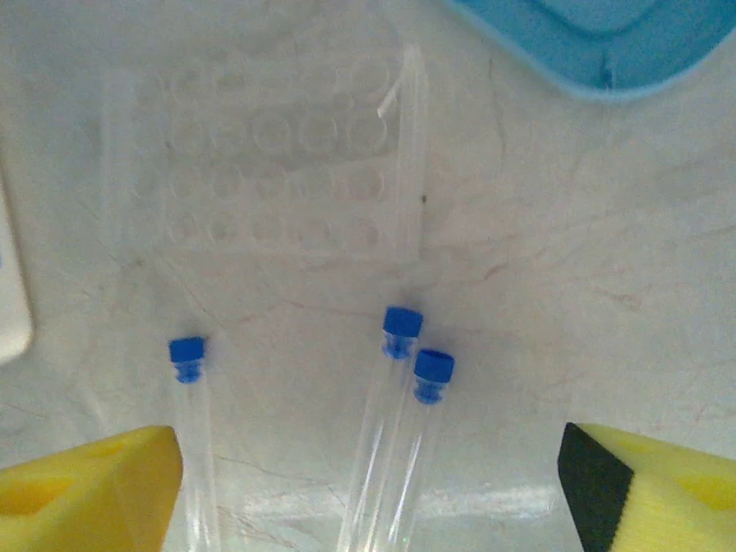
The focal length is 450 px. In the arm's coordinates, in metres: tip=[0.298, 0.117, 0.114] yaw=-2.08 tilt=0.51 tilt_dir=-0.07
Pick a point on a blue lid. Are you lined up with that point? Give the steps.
Blue lid: pixel (403, 322)
Going straight down, the gripper lands at: (423, 363)
Gap right in the image ~ -0.007 m
Gap up in the image ~ 0.017 m
Image right, in the arm's axes = (cos(yaw), sin(yaw)) = (cos(-2.08), sin(-2.08)) = (-0.487, -0.873)
Image up, in the arm's axes = (-sin(yaw), cos(yaw)) = (0.873, -0.487)
Move = gap right * image right + gap up * image up = -0.007 * (-0.487, -0.873) + 0.017 * (0.873, -0.487) = (0.018, -0.002) m
New position = tip + move = (0.298, 0.117) + (0.018, -0.002) = (0.316, 0.115) m
Distance to move = sqrt(0.018**2 + (-0.002)**2) = 0.018 m
Lined up (within 0.02 m)? 0.018 < 0.02, so yes
